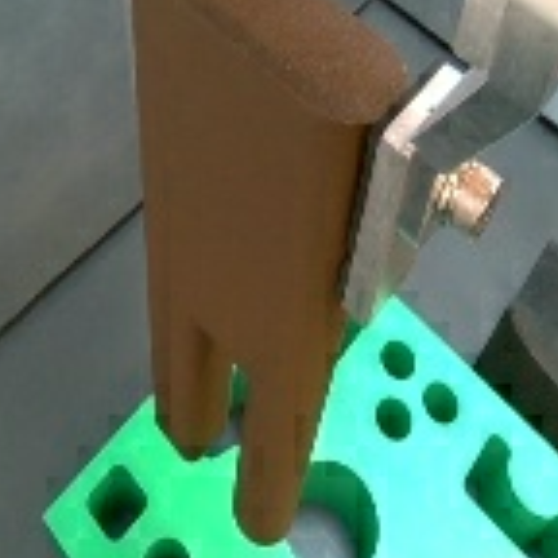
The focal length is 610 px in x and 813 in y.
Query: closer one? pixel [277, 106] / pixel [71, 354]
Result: pixel [277, 106]
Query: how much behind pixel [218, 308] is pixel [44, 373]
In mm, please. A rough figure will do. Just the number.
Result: 229
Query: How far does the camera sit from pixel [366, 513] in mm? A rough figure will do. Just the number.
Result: 353
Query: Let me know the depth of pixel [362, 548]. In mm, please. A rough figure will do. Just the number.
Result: 363
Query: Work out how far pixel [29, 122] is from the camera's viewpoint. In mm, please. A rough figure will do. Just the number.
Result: 417
